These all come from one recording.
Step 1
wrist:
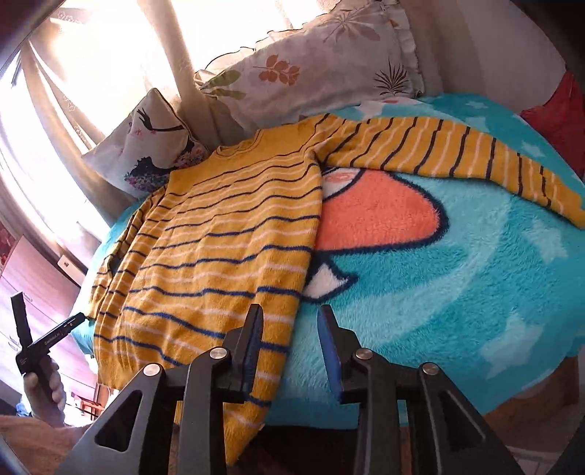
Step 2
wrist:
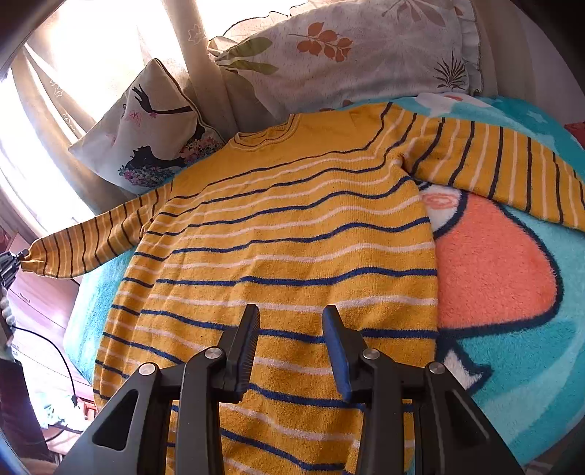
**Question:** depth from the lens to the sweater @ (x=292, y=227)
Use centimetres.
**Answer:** 20.0 centimeters

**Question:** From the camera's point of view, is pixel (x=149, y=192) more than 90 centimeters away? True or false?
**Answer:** false

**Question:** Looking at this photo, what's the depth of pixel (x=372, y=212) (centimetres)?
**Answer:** 17.1 centimeters

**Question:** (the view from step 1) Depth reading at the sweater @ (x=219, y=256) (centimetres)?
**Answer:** 23.8 centimeters

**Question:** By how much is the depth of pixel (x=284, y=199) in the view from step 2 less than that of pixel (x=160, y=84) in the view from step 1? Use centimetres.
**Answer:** 16.3 centimeters

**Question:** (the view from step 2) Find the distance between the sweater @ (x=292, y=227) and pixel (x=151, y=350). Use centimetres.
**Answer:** 18.1 centimeters

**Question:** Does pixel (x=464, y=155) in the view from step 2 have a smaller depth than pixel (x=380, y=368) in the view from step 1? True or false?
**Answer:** false

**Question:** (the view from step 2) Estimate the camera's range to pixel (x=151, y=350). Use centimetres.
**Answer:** 17.1 centimeters

